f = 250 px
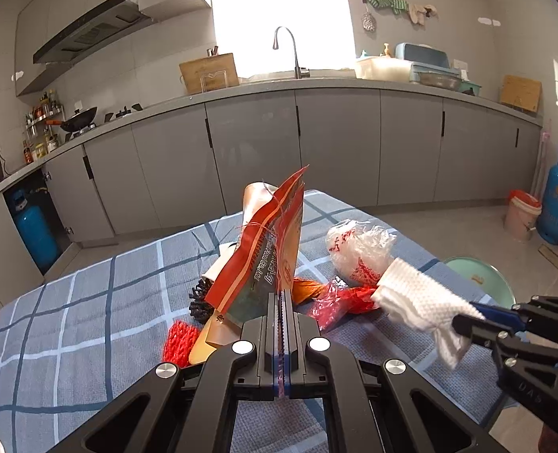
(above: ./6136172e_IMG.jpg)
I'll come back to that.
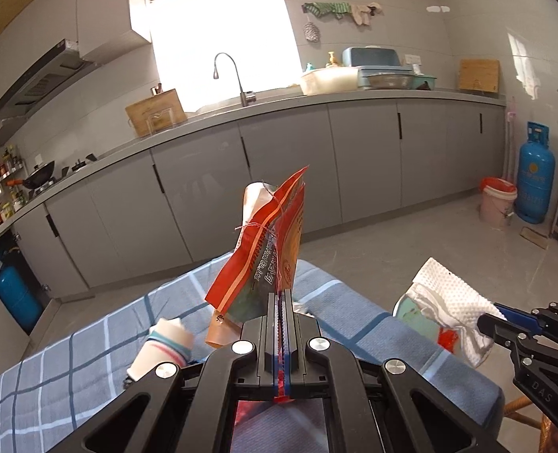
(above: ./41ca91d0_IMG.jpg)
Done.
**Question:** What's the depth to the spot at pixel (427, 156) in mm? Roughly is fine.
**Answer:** 1239 mm.

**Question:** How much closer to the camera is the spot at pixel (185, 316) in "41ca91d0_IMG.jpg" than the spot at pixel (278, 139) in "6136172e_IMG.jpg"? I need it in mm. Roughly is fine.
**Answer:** 774 mm.

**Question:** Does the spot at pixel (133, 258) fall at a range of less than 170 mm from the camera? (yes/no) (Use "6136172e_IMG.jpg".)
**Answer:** No.

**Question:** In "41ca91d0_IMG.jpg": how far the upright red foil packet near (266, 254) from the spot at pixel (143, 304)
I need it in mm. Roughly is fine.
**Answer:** 383 mm.

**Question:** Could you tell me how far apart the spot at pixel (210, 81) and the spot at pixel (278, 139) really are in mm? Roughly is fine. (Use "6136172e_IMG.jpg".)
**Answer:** 685 mm.

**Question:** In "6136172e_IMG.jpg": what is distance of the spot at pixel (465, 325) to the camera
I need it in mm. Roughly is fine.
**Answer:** 130 mm.

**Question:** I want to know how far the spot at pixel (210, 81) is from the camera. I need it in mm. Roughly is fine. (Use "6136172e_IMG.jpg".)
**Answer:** 1322 mm.

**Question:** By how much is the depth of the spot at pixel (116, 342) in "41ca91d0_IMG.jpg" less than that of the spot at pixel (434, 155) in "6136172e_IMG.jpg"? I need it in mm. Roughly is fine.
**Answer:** 849 mm.

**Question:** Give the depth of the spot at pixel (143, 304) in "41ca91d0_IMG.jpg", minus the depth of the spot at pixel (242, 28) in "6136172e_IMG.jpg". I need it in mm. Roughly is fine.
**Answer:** -837 mm.

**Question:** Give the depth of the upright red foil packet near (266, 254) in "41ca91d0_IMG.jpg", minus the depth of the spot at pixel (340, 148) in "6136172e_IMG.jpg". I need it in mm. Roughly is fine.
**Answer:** -1025 mm.

